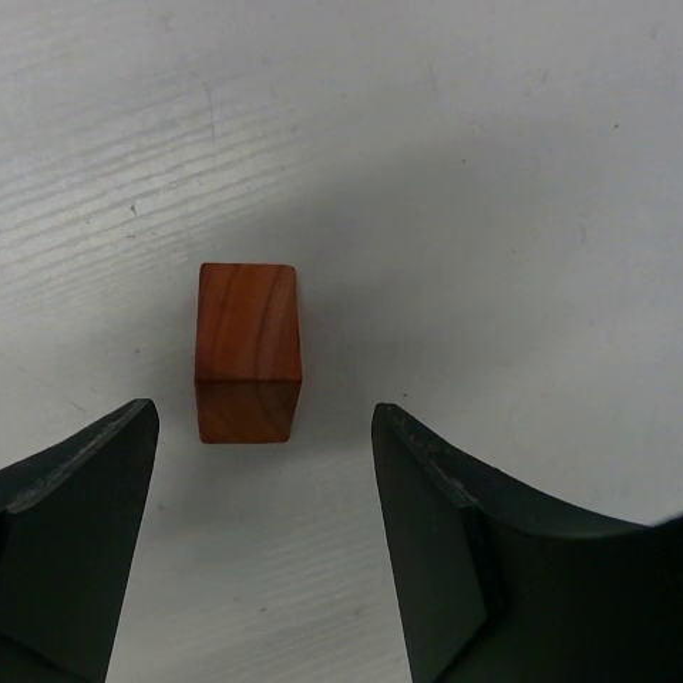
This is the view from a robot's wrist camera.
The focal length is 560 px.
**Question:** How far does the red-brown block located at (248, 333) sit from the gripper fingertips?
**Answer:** 2.3 cm

